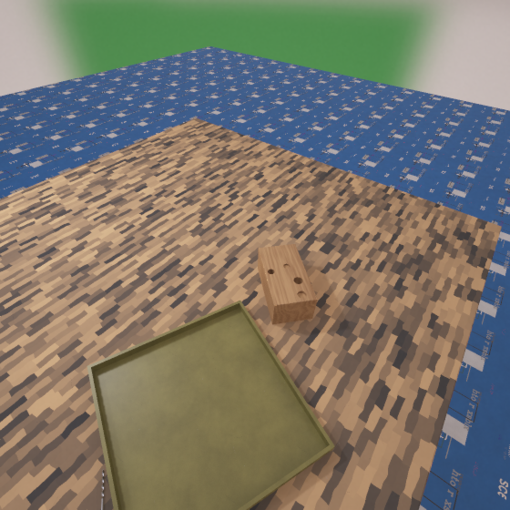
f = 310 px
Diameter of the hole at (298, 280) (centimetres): 1.8
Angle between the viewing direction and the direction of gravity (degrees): 45
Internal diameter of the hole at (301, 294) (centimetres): 1.7
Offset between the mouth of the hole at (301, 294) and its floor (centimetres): 0.6
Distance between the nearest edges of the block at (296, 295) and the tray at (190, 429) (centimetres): 3.4
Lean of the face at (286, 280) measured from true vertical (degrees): 90
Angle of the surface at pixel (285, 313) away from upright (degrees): 0
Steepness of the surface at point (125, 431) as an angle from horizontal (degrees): 0
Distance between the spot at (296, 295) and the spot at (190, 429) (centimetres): 27.5
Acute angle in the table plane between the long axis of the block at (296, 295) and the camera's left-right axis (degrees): 80
